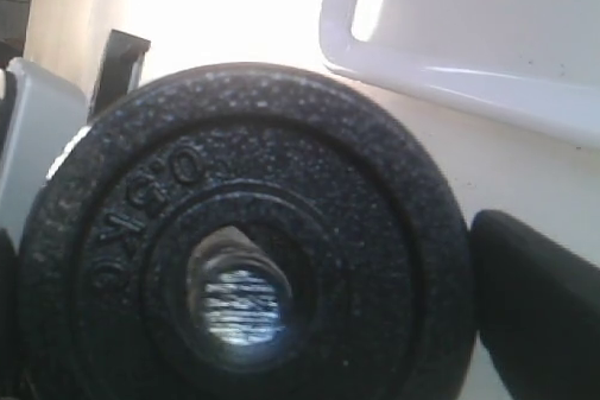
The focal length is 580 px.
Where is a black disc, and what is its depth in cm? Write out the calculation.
Pixel: (272, 153)
Edges: (21, 252), (467, 252)
Size in the image = 467 - 21 = 446 px
Physical size ≈ 7.3 cm
Depth = focal length × physical size / size in the image = 580 × 7.3 / 446 = 9.5 cm
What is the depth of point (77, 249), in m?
0.10
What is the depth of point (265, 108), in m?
0.10
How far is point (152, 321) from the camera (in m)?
0.09
